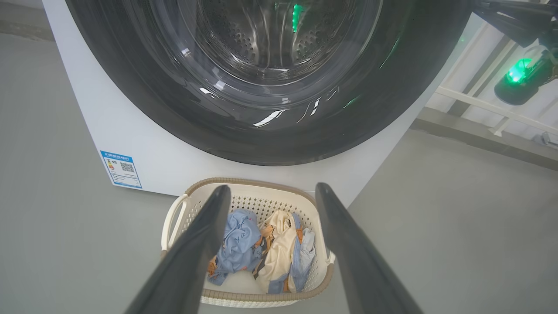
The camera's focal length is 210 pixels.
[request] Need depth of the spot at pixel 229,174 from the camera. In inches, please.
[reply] Approximately 18.6 in
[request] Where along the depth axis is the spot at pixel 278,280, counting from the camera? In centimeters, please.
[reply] Approximately 40.1 cm
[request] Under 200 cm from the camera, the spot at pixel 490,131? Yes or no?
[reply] Yes
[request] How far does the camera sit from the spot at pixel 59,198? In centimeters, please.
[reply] Approximately 47.2 cm
